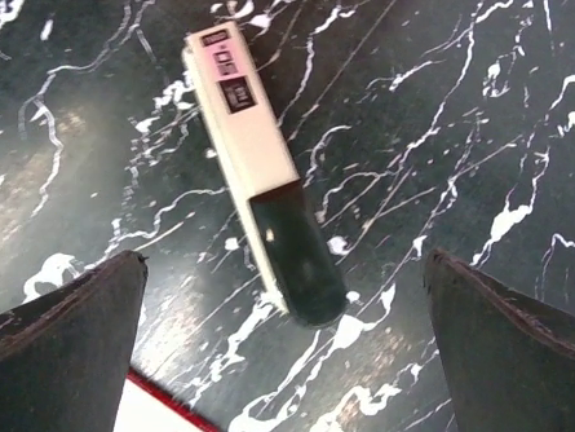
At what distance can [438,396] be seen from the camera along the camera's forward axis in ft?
0.952

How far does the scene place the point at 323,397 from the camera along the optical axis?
0.929 ft

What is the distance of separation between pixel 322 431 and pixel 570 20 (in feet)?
0.887

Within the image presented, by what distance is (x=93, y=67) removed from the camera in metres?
0.255

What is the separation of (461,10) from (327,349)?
0.200 meters

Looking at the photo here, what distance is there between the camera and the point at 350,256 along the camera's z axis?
0.911 ft

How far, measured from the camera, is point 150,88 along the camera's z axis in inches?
10.20

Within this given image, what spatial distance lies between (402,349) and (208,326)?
10.9cm

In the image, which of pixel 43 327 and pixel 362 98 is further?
pixel 362 98

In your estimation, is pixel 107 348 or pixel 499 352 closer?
pixel 499 352

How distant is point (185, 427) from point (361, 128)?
182 millimetres

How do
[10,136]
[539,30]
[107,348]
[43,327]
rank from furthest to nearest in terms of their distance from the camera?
1. [539,30]
2. [10,136]
3. [107,348]
4. [43,327]

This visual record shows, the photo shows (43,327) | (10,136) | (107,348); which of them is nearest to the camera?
(43,327)

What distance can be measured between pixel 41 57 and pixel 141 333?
0.493 ft

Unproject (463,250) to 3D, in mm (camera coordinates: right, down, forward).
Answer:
(99, 19, 284)

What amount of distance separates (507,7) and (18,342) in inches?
11.34

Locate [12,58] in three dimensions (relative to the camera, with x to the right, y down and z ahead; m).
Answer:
(-0.138, -0.079, 0.251)

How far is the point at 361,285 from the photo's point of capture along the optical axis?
280 millimetres

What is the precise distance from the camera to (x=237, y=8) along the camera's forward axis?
0.260m

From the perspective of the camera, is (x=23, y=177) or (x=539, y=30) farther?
(x=539, y=30)

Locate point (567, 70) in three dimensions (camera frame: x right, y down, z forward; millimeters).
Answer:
(159, -83, 282)

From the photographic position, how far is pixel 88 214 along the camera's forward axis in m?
0.262

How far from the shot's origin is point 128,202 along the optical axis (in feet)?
0.863
